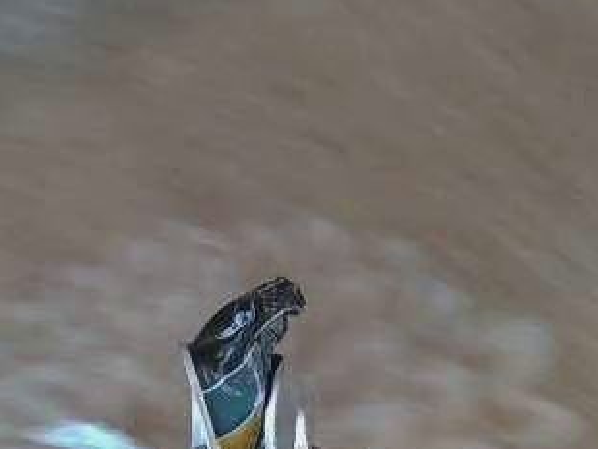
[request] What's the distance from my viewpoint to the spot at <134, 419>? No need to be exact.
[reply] Its depth is about 416 millimeters.
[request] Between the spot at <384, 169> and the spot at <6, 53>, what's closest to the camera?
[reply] Closer: the spot at <384, 169>
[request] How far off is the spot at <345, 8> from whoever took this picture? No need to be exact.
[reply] 619 millimeters.
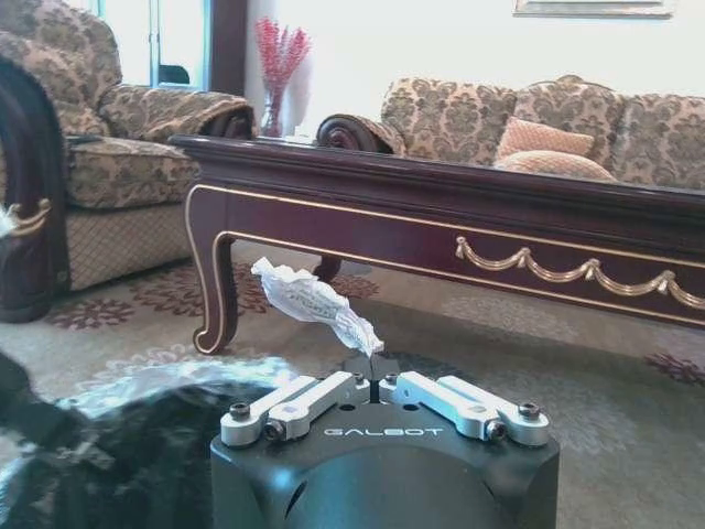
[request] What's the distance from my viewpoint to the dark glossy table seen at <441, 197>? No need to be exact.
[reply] Its depth is about 782 millimeters.
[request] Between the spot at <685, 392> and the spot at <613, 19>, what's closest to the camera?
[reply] Closer: the spot at <685, 392>
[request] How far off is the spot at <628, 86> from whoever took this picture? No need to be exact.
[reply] 2418 millimeters.
